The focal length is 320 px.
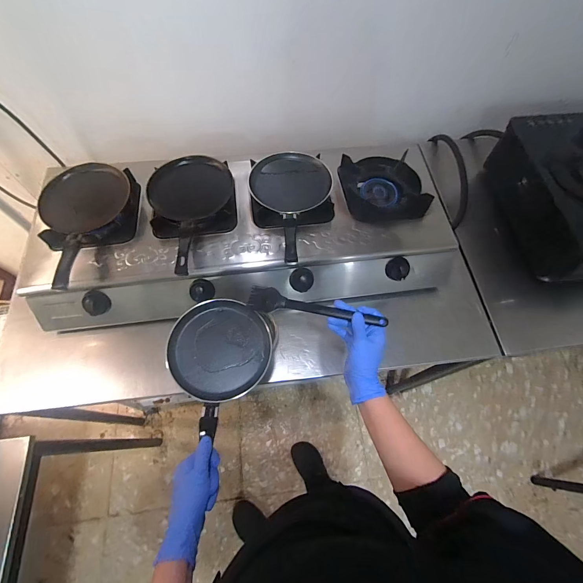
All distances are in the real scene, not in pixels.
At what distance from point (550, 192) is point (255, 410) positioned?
1.223m

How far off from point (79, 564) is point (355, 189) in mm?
1513

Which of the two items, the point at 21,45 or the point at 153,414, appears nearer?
the point at 21,45

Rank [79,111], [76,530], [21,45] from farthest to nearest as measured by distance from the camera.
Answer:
[76,530]
[79,111]
[21,45]

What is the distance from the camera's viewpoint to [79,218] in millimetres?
663

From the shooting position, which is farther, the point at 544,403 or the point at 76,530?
the point at 544,403

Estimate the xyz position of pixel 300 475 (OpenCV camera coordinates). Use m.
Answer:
(0.035, 0.730, 1.255)

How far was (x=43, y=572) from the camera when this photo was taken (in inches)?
43.28

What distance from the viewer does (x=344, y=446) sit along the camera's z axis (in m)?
1.316

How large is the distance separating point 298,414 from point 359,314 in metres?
0.965

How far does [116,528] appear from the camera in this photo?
3.783ft

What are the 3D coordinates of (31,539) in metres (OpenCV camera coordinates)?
(-0.909, 0.869, 1.105)

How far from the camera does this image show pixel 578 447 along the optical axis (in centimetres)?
140.5

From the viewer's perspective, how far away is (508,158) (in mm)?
807

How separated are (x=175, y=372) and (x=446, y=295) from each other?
0.635m

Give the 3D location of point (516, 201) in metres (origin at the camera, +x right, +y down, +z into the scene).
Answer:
(0.574, -0.230, 0.808)

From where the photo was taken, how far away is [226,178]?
2.316 ft

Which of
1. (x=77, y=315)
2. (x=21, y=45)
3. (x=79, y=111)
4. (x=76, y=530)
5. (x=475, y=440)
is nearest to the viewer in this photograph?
(x=77, y=315)

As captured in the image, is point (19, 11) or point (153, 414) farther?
point (153, 414)

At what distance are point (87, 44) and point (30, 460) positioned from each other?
92.7cm

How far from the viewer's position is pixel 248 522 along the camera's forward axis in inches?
46.25

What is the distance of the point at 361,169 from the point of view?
747 mm

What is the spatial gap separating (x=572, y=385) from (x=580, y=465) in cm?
34.7
